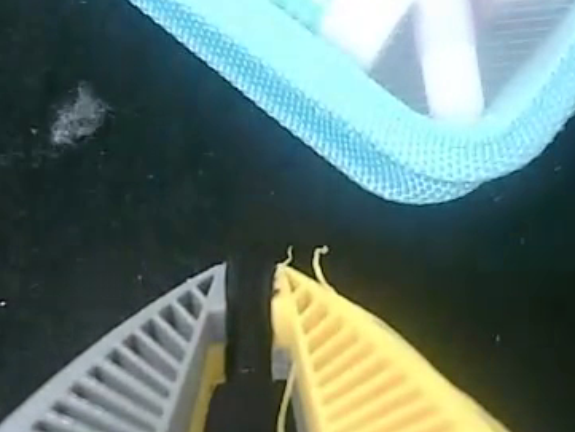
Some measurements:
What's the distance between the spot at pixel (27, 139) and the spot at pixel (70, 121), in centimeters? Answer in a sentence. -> The Euclidean distance from the spot at pixel (27, 139) to the spot at pixel (70, 121) measures 0.9cm.
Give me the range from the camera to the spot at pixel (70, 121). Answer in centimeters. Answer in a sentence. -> From the lens, the spot at pixel (70, 121) is about 15.5cm away.
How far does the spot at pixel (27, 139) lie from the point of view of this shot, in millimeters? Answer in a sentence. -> The camera is separated from the spot at pixel (27, 139) by 154mm.
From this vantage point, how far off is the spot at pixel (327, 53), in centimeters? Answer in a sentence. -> Measured from the camera, the spot at pixel (327, 53) is 13.4cm away.
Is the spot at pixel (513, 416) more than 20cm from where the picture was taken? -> no
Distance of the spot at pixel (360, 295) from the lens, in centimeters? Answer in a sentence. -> The depth of the spot at pixel (360, 295) is 15.0cm.
